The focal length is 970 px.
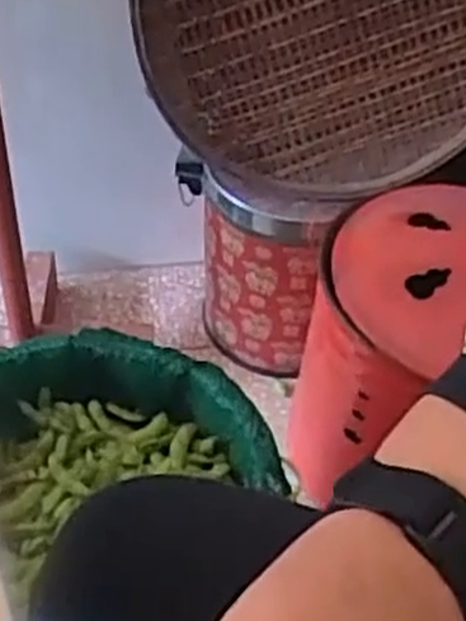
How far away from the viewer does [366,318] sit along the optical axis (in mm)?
1040

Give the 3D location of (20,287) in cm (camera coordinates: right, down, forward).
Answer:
(-27.8, -3.1, 126.9)

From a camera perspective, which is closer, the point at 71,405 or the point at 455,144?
the point at 71,405

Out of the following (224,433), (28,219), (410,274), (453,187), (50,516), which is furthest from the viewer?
(28,219)

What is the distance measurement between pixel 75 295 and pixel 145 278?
0.116 m

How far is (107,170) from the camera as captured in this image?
174.2 centimetres

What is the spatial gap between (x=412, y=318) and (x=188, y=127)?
0.379 m

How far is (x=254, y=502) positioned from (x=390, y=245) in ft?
1.946

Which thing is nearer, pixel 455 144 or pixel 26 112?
pixel 455 144

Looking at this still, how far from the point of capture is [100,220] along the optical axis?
1827 millimetres

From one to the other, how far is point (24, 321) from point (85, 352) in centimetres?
42.5

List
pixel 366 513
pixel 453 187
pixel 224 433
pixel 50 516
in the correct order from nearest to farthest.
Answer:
pixel 366 513, pixel 50 516, pixel 224 433, pixel 453 187

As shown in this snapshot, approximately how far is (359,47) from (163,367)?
21.58 inches

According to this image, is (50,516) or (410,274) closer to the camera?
(50,516)

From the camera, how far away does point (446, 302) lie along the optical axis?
1.043 metres

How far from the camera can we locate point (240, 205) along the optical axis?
4.009 ft

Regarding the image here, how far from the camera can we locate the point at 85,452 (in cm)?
88.4

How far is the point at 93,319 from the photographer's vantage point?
59.07 inches

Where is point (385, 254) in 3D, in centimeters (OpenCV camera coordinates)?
(16.9, -6.3, 107.4)

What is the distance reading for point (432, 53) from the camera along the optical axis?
4.056ft

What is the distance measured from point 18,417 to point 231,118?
486 millimetres

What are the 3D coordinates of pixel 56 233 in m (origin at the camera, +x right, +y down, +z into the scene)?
(-0.336, -0.148, 1.831)

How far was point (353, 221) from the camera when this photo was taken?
3.795ft
